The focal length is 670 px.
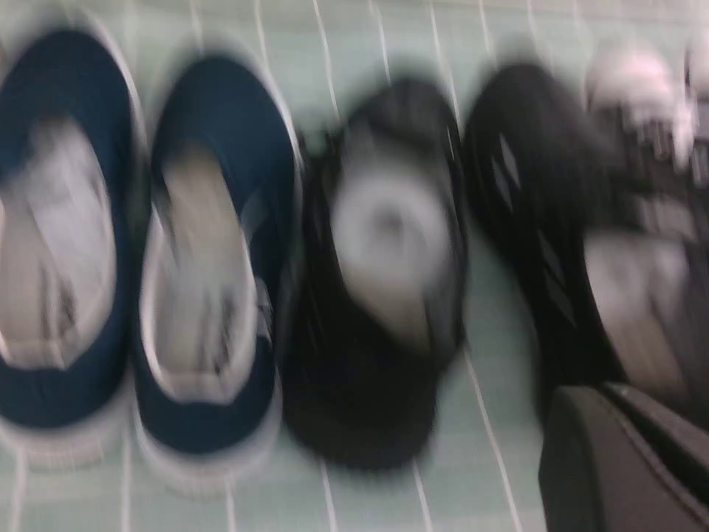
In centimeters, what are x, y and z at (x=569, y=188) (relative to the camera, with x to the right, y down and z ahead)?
(11.7, -4.3, 36.9)

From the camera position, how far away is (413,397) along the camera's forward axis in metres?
0.330

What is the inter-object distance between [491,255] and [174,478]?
0.804 feet

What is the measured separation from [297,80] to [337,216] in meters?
0.191

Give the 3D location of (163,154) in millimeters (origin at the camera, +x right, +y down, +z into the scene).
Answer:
(-99, -58, 346)

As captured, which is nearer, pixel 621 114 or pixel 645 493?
pixel 645 493

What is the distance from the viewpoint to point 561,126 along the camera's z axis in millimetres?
389

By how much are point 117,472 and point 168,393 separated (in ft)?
0.210

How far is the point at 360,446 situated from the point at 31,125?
0.756 feet

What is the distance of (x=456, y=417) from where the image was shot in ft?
1.226

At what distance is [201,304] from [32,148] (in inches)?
4.64

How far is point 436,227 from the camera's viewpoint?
354 millimetres

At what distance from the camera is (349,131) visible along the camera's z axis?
0.373 m

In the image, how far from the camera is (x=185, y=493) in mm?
322

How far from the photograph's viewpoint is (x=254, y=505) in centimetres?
32.6

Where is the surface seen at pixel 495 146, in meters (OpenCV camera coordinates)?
(0.085, -0.072, 0.409)

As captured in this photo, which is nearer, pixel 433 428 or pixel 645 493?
pixel 645 493

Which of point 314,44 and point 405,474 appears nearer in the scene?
point 405,474

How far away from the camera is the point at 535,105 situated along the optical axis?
40.0 cm

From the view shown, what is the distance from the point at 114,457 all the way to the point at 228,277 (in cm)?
10.5

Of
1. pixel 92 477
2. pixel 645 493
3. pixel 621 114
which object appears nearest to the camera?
pixel 645 493

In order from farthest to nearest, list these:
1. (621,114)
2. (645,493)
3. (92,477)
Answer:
(621,114), (92,477), (645,493)

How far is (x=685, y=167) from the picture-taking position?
1.328 feet
